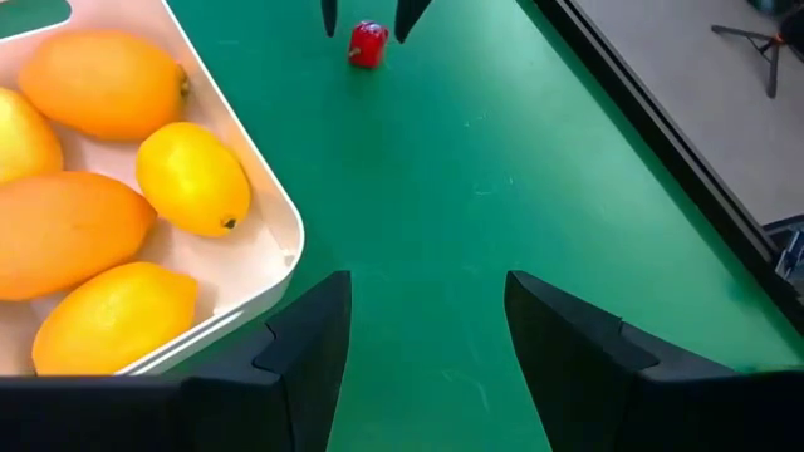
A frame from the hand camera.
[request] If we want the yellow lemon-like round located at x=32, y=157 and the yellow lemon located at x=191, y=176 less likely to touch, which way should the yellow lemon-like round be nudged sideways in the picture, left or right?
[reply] left
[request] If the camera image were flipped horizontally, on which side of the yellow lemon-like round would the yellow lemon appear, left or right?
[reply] left
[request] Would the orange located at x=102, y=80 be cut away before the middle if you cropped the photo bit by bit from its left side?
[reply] yes
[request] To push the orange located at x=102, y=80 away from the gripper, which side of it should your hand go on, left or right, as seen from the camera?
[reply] right
